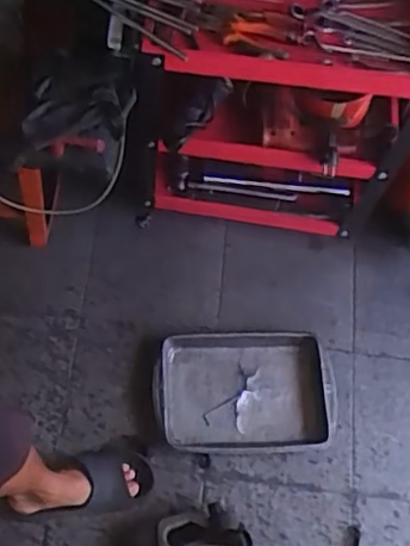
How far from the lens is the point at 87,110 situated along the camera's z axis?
1103 millimetres

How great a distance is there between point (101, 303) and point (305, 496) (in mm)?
572

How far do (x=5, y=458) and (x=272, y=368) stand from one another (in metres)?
0.755

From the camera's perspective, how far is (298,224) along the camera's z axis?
1.495m

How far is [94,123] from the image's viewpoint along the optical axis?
3.636 feet

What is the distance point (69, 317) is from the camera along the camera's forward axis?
4.641 feet

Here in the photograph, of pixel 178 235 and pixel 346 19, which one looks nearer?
pixel 346 19

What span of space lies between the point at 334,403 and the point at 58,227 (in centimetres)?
69.2

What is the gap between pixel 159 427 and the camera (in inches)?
52.53

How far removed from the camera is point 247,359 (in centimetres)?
141.7

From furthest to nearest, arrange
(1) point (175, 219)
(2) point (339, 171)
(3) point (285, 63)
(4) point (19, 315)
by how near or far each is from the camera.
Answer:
1. (1) point (175, 219)
2. (4) point (19, 315)
3. (2) point (339, 171)
4. (3) point (285, 63)

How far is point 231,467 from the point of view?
1.330 metres

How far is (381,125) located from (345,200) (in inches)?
8.96

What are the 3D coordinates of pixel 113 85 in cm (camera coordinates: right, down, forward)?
(-15.1, -31.0, 110.8)

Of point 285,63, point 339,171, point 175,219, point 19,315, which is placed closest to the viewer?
point 285,63

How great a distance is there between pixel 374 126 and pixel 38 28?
2.194 feet

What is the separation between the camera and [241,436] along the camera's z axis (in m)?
1.353

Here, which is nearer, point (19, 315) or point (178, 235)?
point (19, 315)

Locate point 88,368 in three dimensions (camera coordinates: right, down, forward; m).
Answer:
(-0.243, 0.201, 1.382)

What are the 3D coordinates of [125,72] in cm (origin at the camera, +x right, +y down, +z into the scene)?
(-14.4, -36.2, 121.5)

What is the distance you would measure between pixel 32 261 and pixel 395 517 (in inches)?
35.58

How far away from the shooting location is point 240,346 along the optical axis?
4.617ft

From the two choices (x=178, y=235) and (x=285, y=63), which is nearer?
(x=285, y=63)
